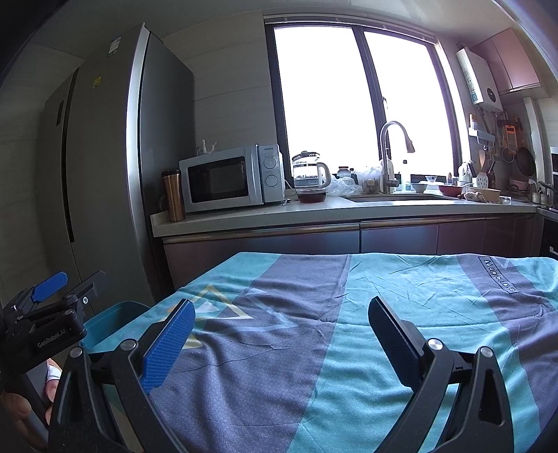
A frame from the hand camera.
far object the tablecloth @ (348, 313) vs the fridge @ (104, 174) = The fridge.
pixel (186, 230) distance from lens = 0.711 meters.
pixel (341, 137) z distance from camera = 1.231 meters.
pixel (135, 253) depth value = 0.644 meters.
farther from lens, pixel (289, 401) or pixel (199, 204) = Pixel (199, 204).
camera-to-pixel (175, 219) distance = 0.764 meters.
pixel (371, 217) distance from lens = 0.668 meters.
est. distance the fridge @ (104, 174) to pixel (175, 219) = 0.358 meters.
